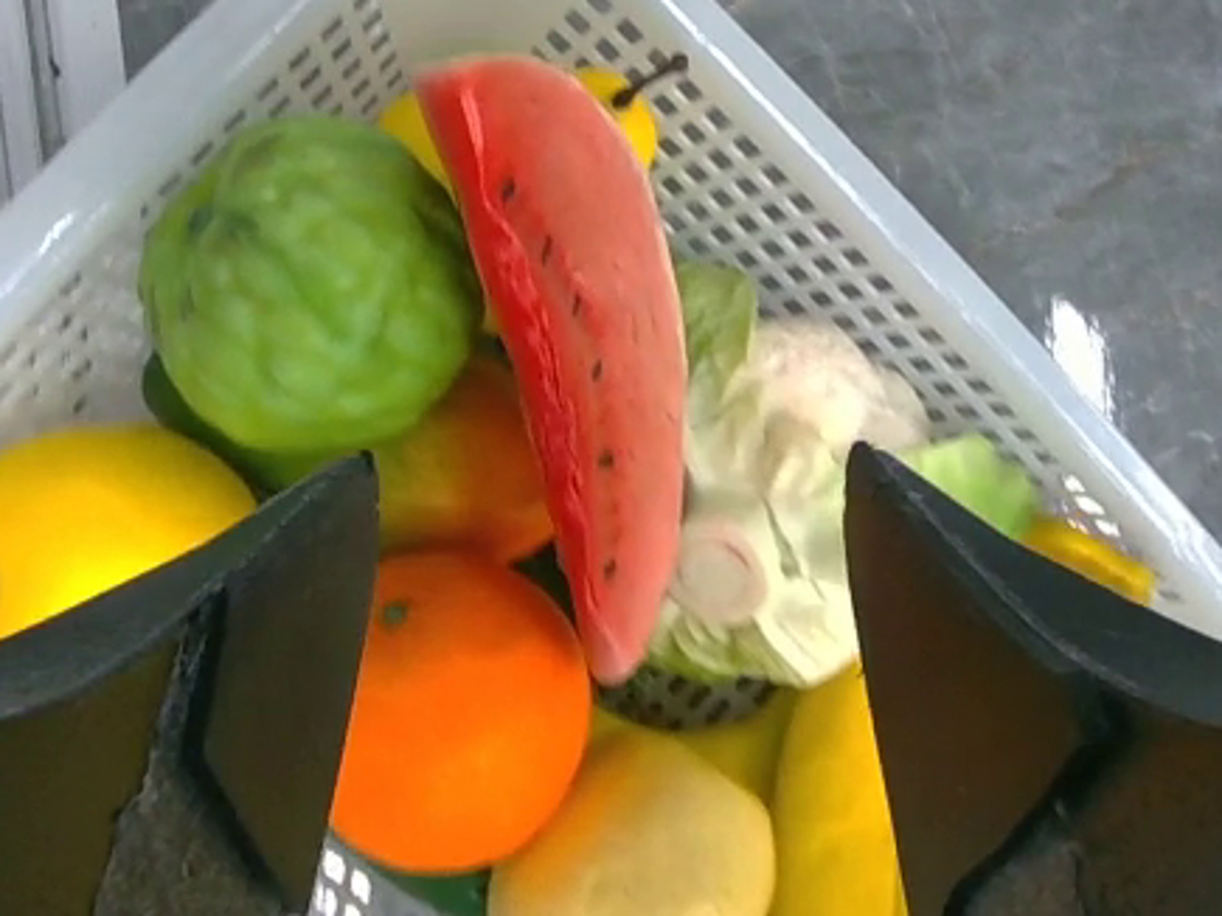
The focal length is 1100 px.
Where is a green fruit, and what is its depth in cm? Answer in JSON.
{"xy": [307, 288], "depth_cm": 22.2}
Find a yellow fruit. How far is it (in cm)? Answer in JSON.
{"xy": [71, 512], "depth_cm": 24.3}
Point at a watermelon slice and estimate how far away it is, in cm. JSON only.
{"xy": [552, 184], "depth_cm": 22.4}
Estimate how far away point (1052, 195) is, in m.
0.413
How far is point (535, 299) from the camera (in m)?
0.226
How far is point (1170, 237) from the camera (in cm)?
42.8
